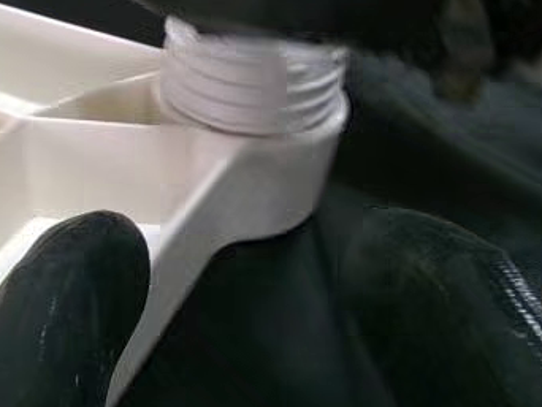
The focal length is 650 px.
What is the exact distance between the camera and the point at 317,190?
0.184 metres

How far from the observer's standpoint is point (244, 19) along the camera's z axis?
4.31 inches

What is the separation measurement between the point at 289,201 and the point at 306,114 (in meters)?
0.025

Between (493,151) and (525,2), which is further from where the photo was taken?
(493,151)

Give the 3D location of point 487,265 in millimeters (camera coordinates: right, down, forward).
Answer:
(25, 7, 77)

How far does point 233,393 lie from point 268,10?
0.075 metres

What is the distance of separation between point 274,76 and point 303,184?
0.034 metres

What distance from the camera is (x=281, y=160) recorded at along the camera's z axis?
166 mm

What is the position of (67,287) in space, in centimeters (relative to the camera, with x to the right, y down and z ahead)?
(-2.3, 1.0, 7.1)

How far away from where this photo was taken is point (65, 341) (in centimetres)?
6.3

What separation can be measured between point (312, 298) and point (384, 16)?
2.79 inches

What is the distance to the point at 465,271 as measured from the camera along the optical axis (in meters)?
0.077

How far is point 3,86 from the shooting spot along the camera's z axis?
189mm

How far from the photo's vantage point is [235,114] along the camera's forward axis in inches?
6.22

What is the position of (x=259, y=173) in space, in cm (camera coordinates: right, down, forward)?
(-0.3, -0.7, 16.4)

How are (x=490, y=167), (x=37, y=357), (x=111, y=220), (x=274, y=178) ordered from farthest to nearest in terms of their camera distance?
1. (x=490, y=167)
2. (x=274, y=178)
3. (x=111, y=220)
4. (x=37, y=357)

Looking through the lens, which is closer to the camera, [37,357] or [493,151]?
[37,357]

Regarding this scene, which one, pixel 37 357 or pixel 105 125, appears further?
pixel 105 125

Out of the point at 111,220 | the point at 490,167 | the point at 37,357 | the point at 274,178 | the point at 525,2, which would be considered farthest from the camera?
the point at 490,167

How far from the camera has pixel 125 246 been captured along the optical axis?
9.1 cm

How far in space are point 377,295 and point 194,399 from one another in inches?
2.08

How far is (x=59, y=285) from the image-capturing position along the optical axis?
0.230ft

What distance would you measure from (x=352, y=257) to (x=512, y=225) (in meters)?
0.110
